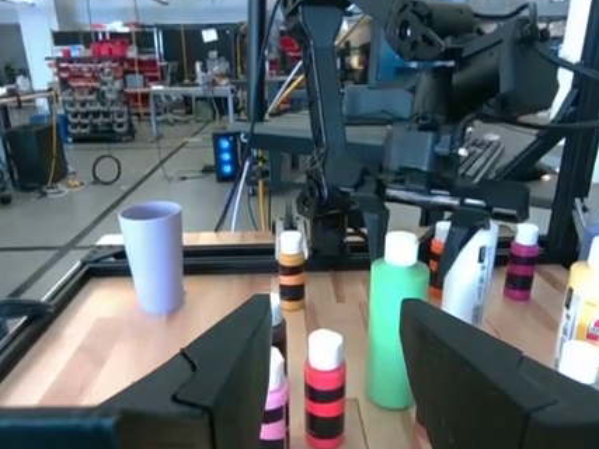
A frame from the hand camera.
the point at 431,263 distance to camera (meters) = 0.6
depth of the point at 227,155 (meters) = 3.9
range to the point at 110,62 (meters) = 5.1
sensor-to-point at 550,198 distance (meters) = 0.8
